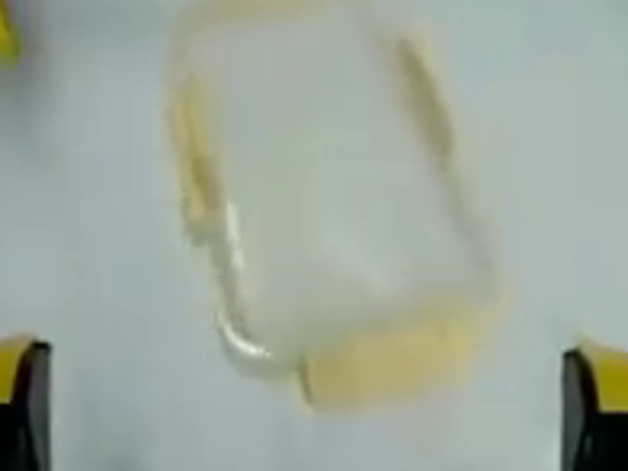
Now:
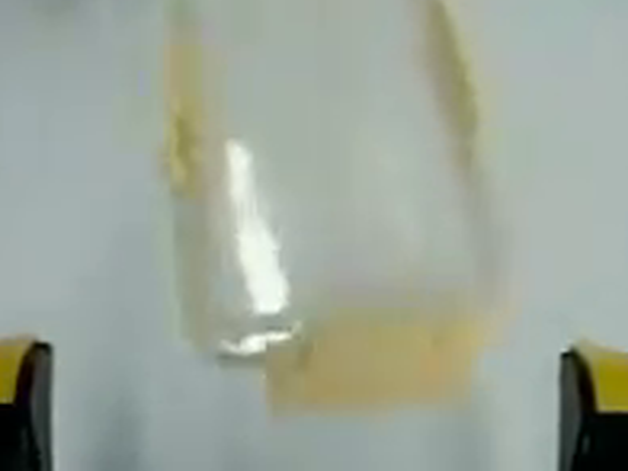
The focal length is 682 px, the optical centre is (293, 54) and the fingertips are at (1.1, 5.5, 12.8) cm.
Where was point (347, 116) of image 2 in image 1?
[336, 146]
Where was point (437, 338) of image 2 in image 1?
[442, 331]
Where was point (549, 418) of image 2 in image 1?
[553, 412]
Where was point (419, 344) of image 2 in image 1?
[427, 337]
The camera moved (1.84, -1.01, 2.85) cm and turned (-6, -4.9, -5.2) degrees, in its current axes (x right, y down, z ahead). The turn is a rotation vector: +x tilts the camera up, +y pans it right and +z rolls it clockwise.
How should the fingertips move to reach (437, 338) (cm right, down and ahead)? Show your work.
Same point in image 1: (442, 331)
Lens distortion: noticeable, but triangulation still works here
Without the rotation = (442, 331) rotated by (6, 4.9, 5.2) degrees = (475, 270)
Parallax in y = 270 − 338 = -68 px
Pixels from centre = 270 − 54 = 216 px
Depth = (focal length × move down − pixels from centre × move ahead) / parallax = (682 × (-1.01) − 216 × 2.85) / (-68) = (-688.82 − 615.6) / (-68) = -1304.42 / (-68) = 19.2 cm
Right of the camera ≈ 4.4 cm
Down from the camera ≈ 8.6 cm
Offset = (right, down, depth) − fingertips = (4.4, 8.6, 19.2) − (1.1, 5.5, 12.8) = (3.3, 3.1, 6.4) cm
Would closing now pinch that exact spot? no
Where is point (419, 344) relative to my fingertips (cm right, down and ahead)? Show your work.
Same point in image 1: (427, 337)
Lens distortion: noticeable, but triangulation still works here
Without the rotation = (427, 337) rotated by (6, 4.9, 5.2) degrees = (460, 274)
Parallax in y = 274 − 344 = -70 px
Pixels from centre = 274 − 54 = 220 px
Depth = (focal length × move down − pixels from centre × move ahead) / parallax = (682 × (-1.01) − 220 × 2.85) / (-70) = (-688.82 − 627) / (-70) = -1315.82 / (-70) = 18.8 cm
Right of the camera ≈ 3.8 cm
Down from the camera ≈ 8.7 cm
Offset = (right, down, depth) − fingertips = (3.8, 8.7, 18.8) − (1.1, 5.5, 12.8) = (2.7, 3.2, 6.0) cm
Would closing now pinch that exact spot? no
